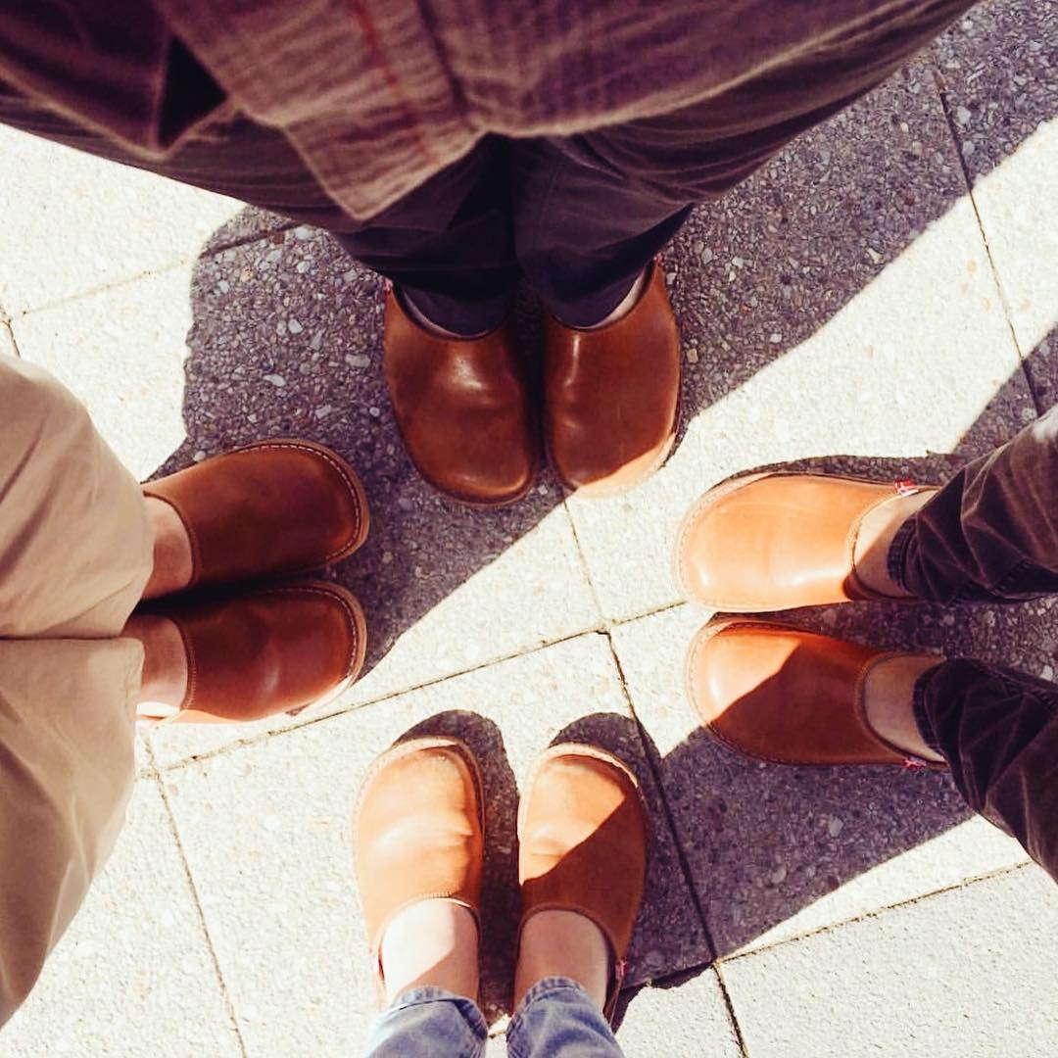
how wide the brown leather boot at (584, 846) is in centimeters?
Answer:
10.3
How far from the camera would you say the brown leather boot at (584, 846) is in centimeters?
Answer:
104.3
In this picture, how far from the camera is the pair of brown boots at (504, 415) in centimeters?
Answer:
103.1
